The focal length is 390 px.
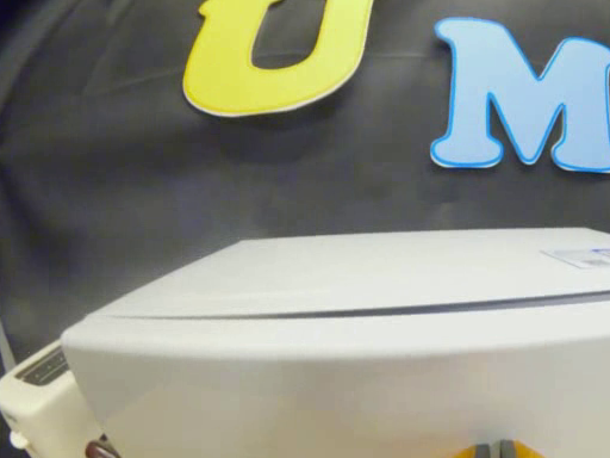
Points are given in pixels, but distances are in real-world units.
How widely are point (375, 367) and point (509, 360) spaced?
4.8 cm

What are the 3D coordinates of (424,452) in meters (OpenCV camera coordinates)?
(0.039, 0.101, 0.123)

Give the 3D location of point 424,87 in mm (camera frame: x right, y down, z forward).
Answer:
(167, -261, 558)

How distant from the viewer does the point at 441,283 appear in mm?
185

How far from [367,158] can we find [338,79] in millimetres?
154

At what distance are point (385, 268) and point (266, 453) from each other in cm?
14.3

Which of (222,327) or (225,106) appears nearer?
(222,327)

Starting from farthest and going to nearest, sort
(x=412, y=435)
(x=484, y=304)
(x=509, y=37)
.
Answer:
(x=509, y=37) > (x=484, y=304) > (x=412, y=435)

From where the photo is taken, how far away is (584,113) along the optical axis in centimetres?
52.2

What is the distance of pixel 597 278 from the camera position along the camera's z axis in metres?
0.159

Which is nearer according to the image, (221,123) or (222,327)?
(222,327)

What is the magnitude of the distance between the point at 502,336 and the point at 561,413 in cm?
5.0

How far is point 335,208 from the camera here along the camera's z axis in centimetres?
58.4

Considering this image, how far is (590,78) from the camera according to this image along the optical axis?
51.8 cm

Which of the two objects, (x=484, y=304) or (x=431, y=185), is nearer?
(x=484, y=304)

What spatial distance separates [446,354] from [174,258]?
0.561m

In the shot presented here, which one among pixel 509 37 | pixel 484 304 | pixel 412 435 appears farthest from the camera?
pixel 509 37

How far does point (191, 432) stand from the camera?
0.149 meters

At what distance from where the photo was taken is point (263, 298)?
194 millimetres

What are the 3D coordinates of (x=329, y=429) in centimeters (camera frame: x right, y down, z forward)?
(0.2, 8.6, 13.1)

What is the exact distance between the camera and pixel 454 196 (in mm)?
564

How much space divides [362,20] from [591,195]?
54.0cm

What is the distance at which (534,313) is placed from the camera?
12.2cm
